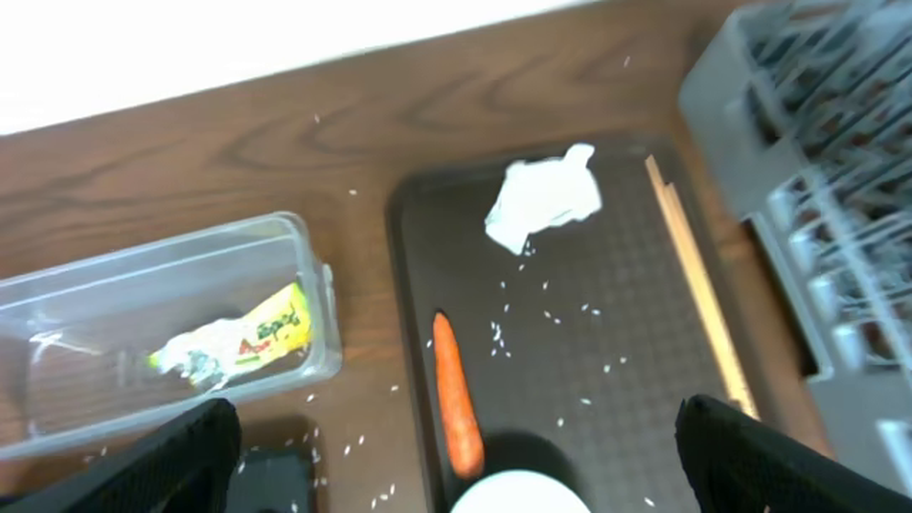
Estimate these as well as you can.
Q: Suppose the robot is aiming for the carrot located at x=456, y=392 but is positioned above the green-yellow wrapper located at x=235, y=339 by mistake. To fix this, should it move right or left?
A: right
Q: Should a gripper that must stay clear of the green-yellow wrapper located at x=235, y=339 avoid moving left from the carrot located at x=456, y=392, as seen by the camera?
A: yes
